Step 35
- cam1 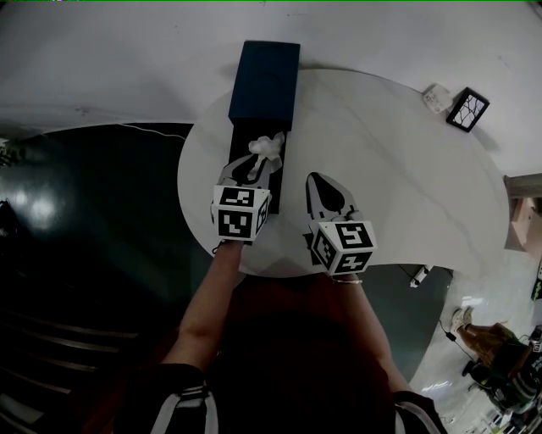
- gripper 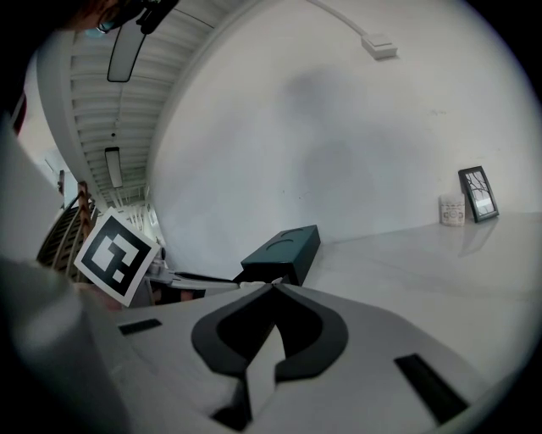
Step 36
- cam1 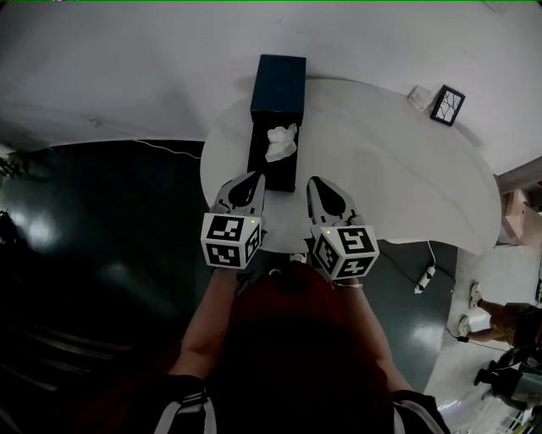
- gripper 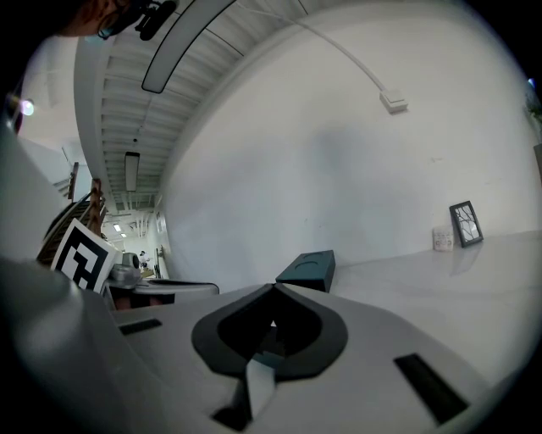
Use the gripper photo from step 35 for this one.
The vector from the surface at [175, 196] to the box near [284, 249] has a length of 1252mm.
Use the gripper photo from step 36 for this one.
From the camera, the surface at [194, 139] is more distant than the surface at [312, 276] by 775mm.
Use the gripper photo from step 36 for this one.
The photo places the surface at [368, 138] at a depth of 371mm.
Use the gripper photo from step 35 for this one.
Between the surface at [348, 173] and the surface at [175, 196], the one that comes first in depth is the surface at [348, 173].
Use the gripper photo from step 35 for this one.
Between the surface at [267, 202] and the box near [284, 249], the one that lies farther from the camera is the surface at [267, 202].
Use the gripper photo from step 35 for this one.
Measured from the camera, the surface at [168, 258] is 2035mm away.
